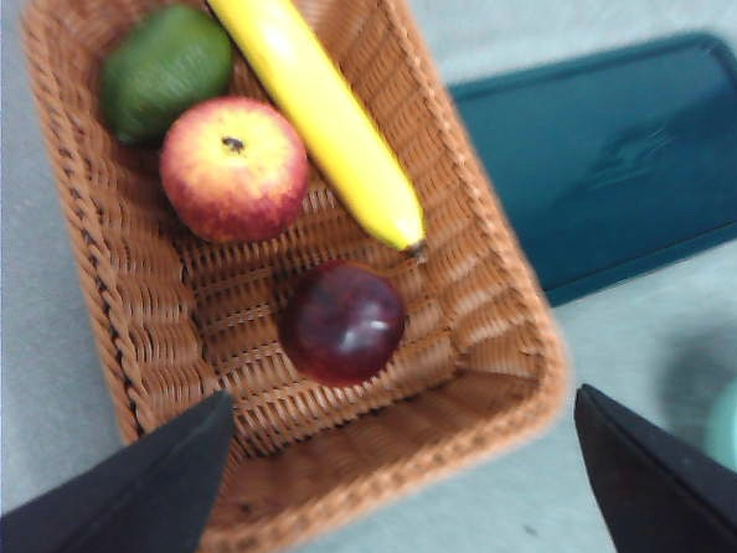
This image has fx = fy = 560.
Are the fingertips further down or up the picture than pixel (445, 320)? down
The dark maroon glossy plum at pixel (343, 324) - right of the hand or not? no
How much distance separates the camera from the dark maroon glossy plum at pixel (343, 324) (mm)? 249
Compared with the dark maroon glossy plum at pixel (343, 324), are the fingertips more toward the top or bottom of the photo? bottom
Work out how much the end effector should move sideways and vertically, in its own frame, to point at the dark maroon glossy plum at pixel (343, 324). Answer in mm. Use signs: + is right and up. (-29, -39)
